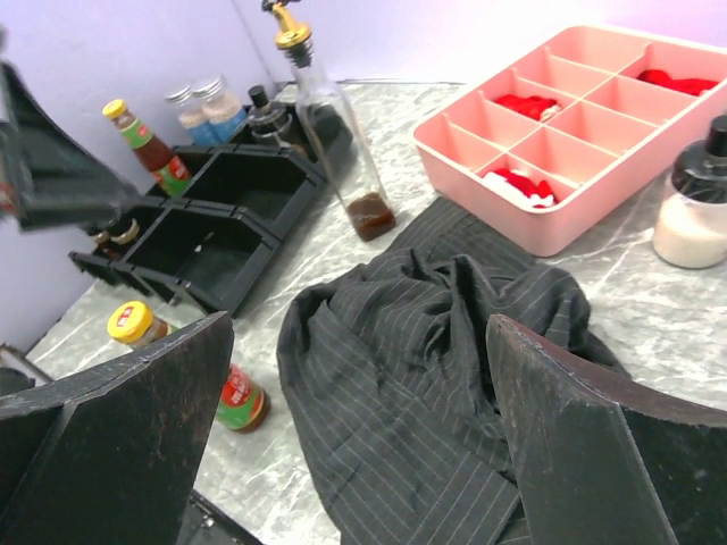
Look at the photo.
**What's the range from the camera to the spot at pixel 215,407? Measure in cm. Answer in JSON.**
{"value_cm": 13.7}

**I need to know: is the spot at pixel 654,193 nearer the camera than the spot at pixel 573,493 is? Answer in JSON.**
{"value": false}

**Find the distance between the spot at pixel 126,383 and the camera. Measure in cm. Answer in JSON.**
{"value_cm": 8.9}

**Need depth of the spot at pixel 173,22 from the camera. Measure in cm. Answer in JSON.**
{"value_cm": 79.0}

**Depth estimate for the spot at pixel 31,187, please. Measure in cm. Answer in JSON.**
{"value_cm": 30.8}

